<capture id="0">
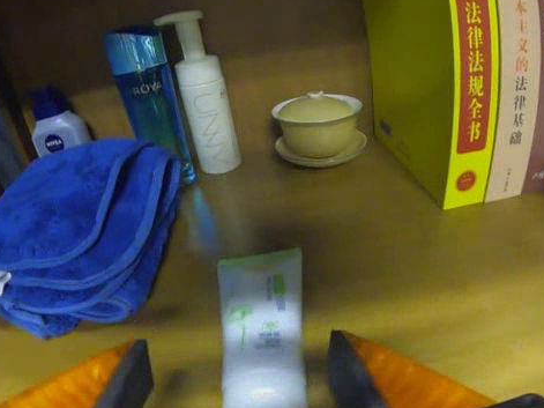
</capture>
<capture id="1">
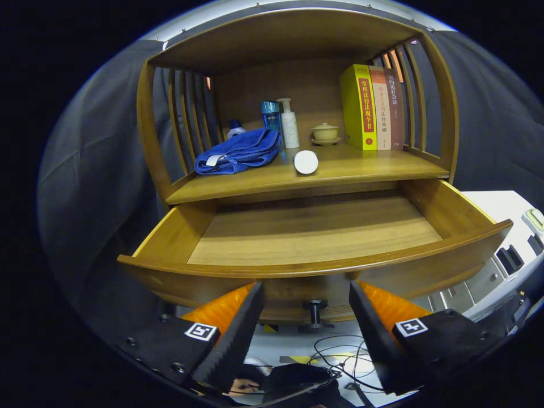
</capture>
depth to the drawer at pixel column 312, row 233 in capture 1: 377 mm
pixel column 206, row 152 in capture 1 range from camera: 448 mm
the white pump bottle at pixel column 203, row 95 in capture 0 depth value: 386 mm
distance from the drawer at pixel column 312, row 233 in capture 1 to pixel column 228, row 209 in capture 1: 280 mm
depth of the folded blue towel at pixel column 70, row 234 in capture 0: 246 mm
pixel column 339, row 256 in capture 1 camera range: 297 mm
